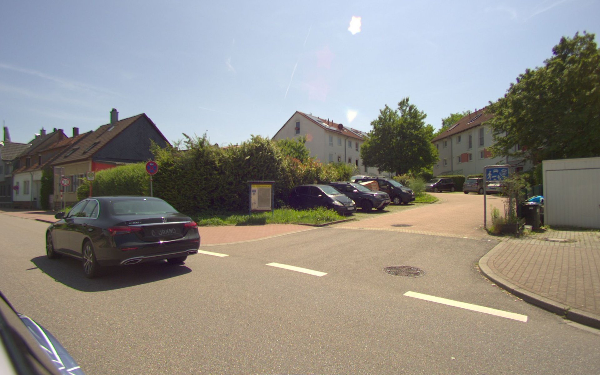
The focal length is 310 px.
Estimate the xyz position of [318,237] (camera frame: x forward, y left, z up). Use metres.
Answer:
(9.80, -0.74, -1.56)

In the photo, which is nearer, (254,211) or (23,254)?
(23,254)

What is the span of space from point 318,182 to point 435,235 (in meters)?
11.0

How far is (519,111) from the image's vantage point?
2231 centimetres

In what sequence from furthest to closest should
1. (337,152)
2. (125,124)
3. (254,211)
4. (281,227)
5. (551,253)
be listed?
1. (337,152)
2. (125,124)
3. (254,211)
4. (281,227)
5. (551,253)

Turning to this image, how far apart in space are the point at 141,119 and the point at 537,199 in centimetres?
3239

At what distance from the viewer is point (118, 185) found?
1906cm

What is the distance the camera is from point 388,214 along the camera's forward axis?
54.4 feet

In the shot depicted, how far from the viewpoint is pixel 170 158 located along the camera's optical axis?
15.0 meters

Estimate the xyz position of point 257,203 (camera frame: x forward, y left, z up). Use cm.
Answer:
(1391, 166, -73)

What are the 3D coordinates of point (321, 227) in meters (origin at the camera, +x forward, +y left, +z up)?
(12.30, -1.05, -1.59)

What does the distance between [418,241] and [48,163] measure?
41.5 meters

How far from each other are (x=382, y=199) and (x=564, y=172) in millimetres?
7701

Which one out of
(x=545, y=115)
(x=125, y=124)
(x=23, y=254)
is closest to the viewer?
(x=23, y=254)

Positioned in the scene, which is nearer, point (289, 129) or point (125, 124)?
point (125, 124)

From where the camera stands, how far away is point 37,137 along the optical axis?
53.3 meters

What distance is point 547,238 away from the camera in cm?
848

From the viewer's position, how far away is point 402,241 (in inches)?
336

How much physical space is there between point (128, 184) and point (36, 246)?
8.44 meters

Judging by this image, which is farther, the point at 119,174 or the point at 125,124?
the point at 125,124

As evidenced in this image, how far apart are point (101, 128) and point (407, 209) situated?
116 ft

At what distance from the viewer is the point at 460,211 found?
15.4 m

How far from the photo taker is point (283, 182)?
59.4 feet
